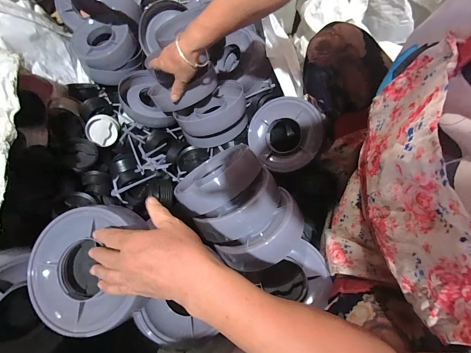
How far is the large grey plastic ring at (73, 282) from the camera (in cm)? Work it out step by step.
Endpoints: (87, 206), (87, 337)
Physical size ≈ 16.6 cm
Size in pixels = 337 − 206 = 131 px
Focal length ≈ 250 px
Distance = focal length × physical size / size in pixels = 250 × 16.6 / 131 = 31.7 cm
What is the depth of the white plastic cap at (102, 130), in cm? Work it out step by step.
Endpoints: (84, 128), (119, 128)
Physical size ≈ 8.5 cm
Size in pixels = 119 − 84 = 35 px
Distance = focal length × physical size / size in pixels = 250 × 8.5 / 35 = 60.7 cm
